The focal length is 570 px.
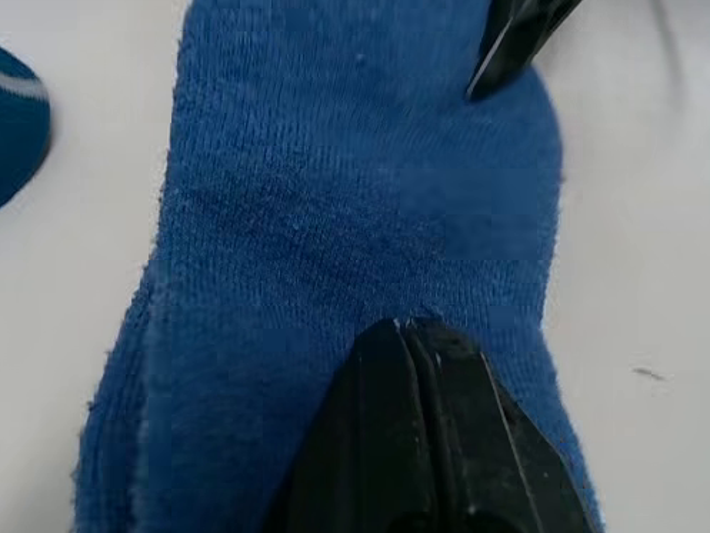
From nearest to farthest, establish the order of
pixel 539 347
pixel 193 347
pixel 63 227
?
pixel 193 347 → pixel 539 347 → pixel 63 227

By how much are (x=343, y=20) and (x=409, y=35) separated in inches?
0.57

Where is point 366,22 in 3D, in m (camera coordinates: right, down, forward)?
(0.002, -0.047, 0.111)

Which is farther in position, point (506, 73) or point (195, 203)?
point (506, 73)

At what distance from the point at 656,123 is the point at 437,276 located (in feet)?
0.383

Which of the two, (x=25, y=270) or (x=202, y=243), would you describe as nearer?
(x=202, y=243)

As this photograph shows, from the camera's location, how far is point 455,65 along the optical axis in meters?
0.122

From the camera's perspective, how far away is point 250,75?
10.1 cm

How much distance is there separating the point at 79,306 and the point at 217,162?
0.043 metres

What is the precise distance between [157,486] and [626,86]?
0.189m

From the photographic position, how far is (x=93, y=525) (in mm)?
74

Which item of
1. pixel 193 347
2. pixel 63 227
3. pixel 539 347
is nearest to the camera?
pixel 193 347

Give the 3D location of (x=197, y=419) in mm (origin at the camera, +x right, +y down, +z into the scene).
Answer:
(-21, 20, 75)

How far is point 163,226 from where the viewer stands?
0.308ft

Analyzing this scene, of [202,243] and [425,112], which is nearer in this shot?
[202,243]

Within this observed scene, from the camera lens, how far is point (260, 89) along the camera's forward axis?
0.101m

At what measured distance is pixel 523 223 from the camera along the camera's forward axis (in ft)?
0.381

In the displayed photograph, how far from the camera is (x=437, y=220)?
0.361 feet

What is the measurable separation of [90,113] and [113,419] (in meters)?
0.105

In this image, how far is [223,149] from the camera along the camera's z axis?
98mm

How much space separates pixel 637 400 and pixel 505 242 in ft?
0.133

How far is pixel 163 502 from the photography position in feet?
0.225

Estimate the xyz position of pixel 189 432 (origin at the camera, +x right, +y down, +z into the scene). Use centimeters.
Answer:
(-2.2, 2.2, 7.3)
